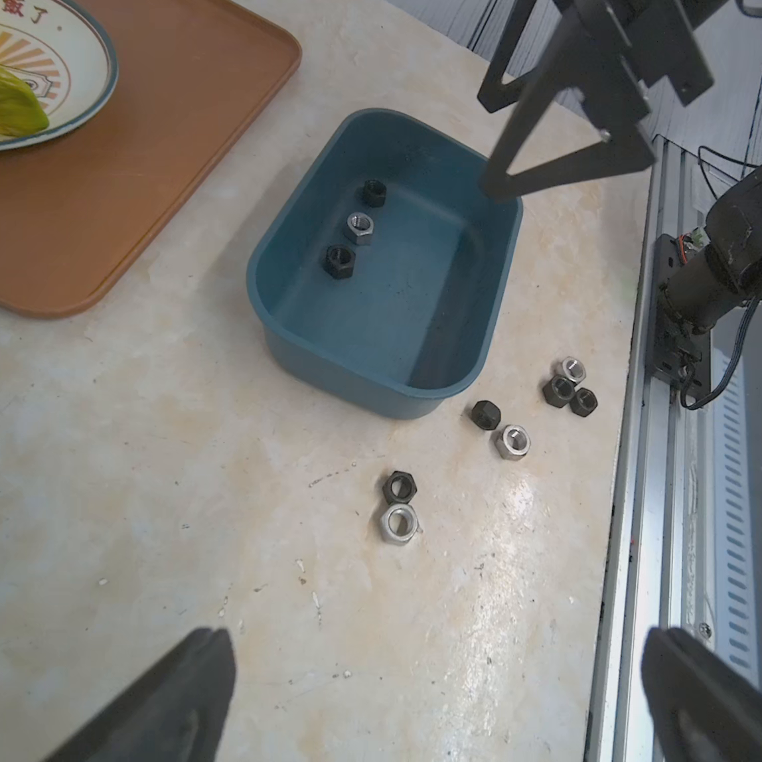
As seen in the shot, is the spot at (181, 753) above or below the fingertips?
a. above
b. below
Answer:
b.
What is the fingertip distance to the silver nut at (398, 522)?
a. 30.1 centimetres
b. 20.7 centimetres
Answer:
b.
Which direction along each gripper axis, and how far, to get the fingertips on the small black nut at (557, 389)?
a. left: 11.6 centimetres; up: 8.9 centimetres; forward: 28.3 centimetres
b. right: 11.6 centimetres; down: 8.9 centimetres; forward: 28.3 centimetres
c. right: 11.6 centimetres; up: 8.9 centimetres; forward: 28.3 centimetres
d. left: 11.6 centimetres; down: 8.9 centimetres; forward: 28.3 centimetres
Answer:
b.
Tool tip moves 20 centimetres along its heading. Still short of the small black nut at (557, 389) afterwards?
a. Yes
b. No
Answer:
a.
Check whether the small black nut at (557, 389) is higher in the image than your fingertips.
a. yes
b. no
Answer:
a.
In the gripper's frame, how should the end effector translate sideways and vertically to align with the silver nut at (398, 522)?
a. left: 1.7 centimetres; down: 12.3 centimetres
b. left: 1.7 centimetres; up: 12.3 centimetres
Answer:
a.
